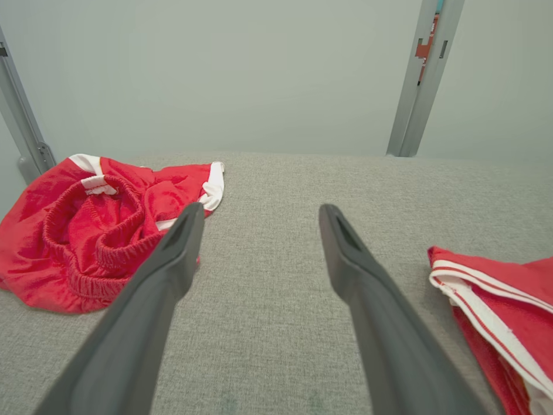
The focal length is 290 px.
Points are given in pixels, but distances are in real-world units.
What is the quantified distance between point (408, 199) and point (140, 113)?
0.670 meters

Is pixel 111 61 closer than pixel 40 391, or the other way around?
pixel 40 391

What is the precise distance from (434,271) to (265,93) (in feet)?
1.896

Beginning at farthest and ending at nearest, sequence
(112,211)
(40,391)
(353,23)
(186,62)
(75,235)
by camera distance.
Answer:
1. (186,62)
2. (353,23)
3. (112,211)
4. (75,235)
5. (40,391)

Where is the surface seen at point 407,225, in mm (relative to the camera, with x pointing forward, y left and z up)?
(290, -126, -17)

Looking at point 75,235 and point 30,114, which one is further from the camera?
point 30,114

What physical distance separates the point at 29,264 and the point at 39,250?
1.7cm

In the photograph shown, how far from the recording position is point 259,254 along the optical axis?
25.2cm

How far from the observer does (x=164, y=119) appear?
2.352 ft

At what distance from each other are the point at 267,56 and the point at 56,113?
59.3 cm

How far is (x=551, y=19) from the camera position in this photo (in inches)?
22.46

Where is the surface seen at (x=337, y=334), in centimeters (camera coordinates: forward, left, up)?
(19.8, -4.0, -8.5)

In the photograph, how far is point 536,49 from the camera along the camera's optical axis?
60.3 cm

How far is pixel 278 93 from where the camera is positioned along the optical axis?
2.213ft

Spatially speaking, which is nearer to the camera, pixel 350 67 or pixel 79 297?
pixel 79 297

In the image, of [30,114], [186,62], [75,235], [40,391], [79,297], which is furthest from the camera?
[30,114]

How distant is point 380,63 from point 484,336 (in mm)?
607

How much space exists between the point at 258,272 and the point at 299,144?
22.05 inches

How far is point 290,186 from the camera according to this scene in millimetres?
344

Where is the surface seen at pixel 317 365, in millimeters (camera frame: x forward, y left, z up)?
(183, -25, -98)

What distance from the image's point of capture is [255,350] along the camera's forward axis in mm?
187

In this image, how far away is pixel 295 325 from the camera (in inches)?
7.95

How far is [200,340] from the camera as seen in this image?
0.191 meters
